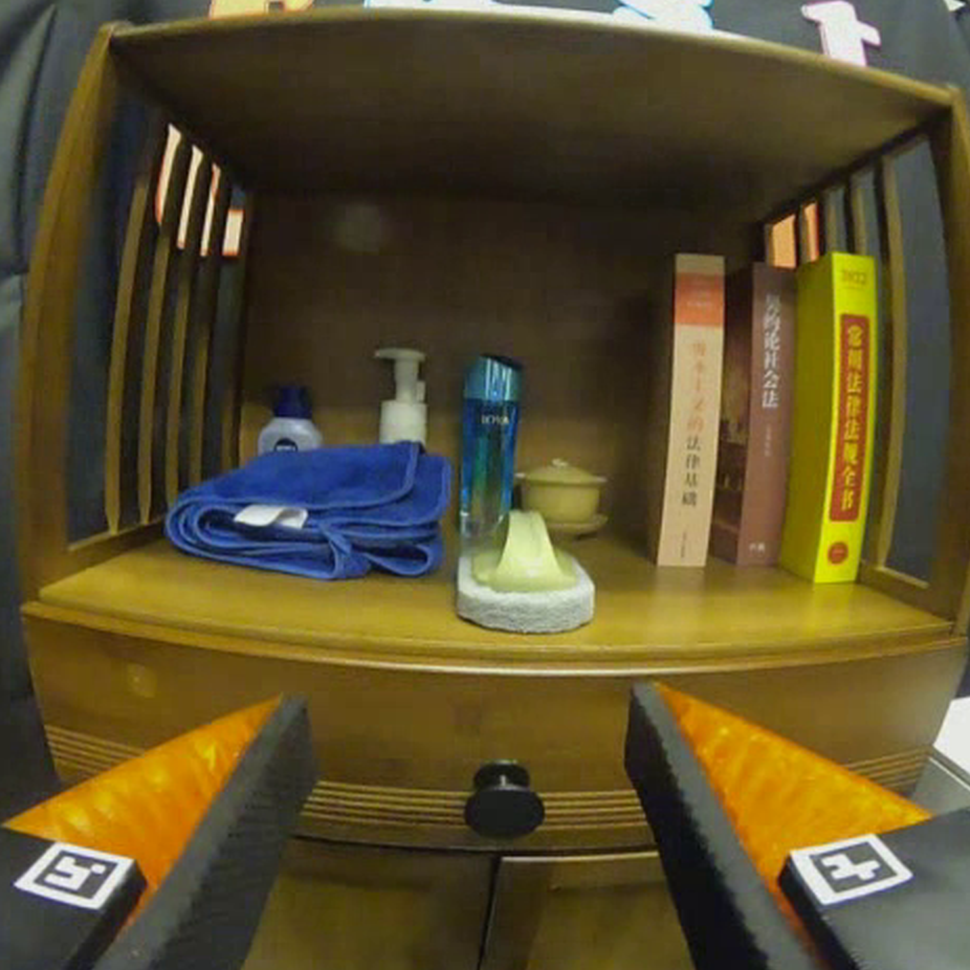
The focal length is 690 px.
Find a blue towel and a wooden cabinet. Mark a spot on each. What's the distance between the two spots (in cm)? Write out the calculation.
Blue towel: at (317, 508), depth ≈ 45.6 cm
Wooden cabinet: at (497, 702), depth ≈ 31.4 cm
Offset in the image plane ≈ 15.0 cm
Depth offset = 45.6 - 31.4 = 14.2 cm
Total distance = sqrt(offset in the image plane^2 + depth offset^2) = sqrt(15.0^2 + 14.2^2) = 20.7 cm
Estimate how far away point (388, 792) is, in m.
0.311
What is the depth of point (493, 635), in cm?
34.4
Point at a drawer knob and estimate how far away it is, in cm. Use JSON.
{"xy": [505, 803], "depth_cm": 28.1}
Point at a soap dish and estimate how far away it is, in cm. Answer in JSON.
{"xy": [524, 587], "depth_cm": 35.2}
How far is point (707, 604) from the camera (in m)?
0.412
